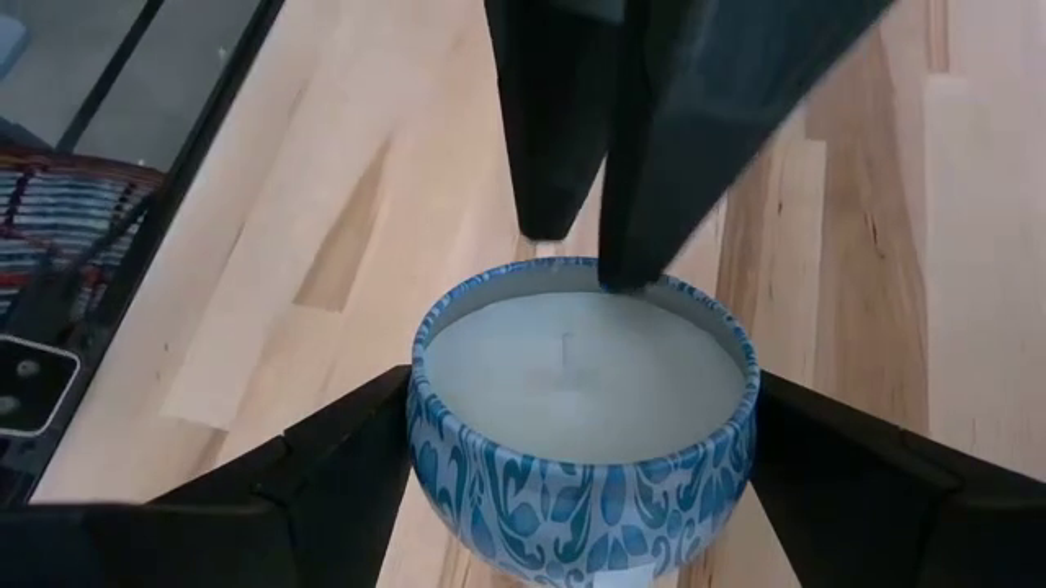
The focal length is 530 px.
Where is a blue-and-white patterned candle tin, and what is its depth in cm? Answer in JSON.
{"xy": [585, 481], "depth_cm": 7.5}
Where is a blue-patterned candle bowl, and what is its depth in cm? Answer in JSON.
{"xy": [564, 521], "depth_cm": 7.6}
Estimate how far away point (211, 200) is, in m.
0.327
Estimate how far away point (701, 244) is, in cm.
25.9
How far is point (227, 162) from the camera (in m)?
0.336
